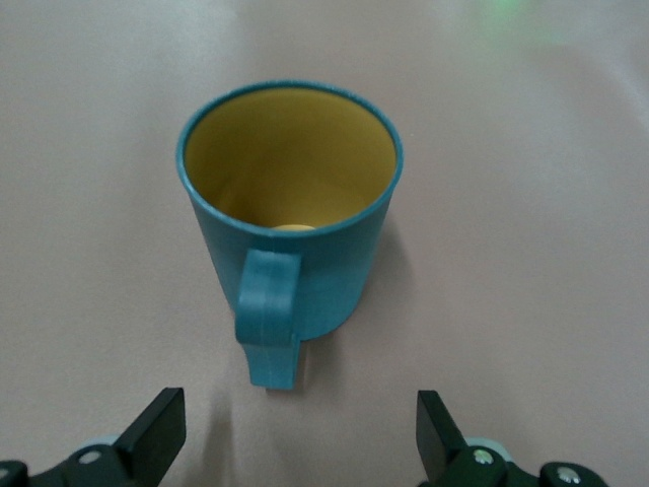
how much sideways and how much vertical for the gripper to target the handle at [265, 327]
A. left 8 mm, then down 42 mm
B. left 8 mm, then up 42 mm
B. left 8 mm, then up 42 mm
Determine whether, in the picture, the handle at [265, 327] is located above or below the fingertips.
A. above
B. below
A. above
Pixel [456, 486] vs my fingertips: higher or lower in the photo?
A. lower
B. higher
A. lower
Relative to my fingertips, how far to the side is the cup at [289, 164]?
left 9 mm
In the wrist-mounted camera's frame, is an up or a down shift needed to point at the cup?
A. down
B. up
B. up
